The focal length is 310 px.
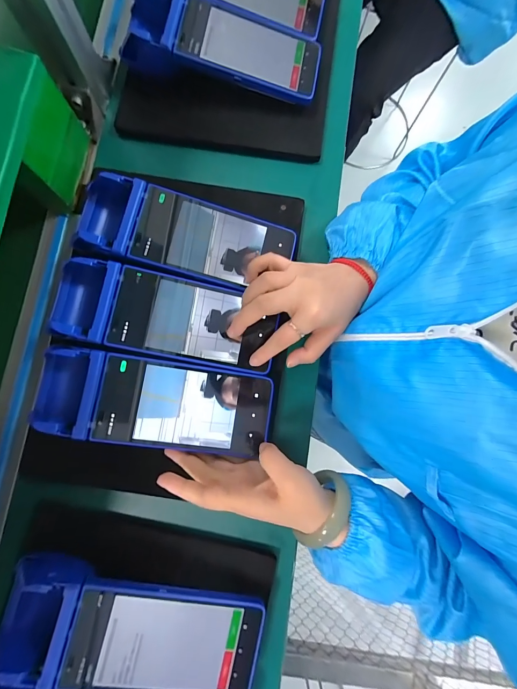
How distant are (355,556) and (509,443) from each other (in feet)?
0.541

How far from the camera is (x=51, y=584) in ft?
0.854

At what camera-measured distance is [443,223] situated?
0.223 meters

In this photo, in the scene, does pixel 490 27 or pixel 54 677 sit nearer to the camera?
pixel 54 677

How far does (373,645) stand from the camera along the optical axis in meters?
0.430

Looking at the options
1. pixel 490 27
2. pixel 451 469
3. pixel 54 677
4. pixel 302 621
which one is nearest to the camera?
pixel 451 469

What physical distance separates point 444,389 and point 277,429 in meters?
0.166

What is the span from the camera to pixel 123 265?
29.6cm

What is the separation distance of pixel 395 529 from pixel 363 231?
0.282 metres

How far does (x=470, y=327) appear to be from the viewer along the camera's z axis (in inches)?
8.35

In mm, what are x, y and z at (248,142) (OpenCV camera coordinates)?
(-12, -241, 363)

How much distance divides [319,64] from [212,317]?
0.331 metres

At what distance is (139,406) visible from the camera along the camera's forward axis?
290mm

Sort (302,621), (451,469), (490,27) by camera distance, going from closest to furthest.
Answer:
1. (451,469)
2. (302,621)
3. (490,27)

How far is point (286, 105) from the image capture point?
36.3 cm

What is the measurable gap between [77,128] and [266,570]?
50.6 centimetres

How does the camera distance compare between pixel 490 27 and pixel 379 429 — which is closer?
pixel 379 429

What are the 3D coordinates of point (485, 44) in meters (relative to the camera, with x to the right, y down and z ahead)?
(0.477, -0.632, 0.636)

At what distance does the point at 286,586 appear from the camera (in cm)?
32.4

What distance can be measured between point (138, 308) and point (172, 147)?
0.225 meters

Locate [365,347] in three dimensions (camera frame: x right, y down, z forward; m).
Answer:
(0.099, 0.002, 0.289)

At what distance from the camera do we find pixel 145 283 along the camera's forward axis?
301 mm
